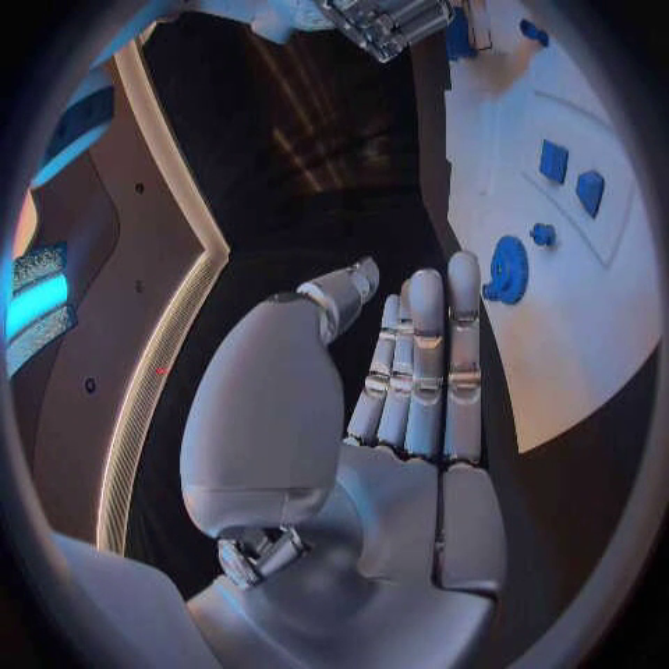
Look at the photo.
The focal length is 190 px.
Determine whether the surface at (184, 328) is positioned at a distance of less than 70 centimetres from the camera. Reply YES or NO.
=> NO
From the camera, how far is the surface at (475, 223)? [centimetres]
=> about 22.4 centimetres
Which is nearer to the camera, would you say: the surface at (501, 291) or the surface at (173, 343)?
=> the surface at (501, 291)
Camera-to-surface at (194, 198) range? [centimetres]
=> about 135.9 centimetres
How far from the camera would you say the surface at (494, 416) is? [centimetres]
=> about 21.9 centimetres
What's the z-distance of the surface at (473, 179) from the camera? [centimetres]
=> about 19.8 centimetres
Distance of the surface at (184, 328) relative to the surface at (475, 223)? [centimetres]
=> about 208.3 centimetres
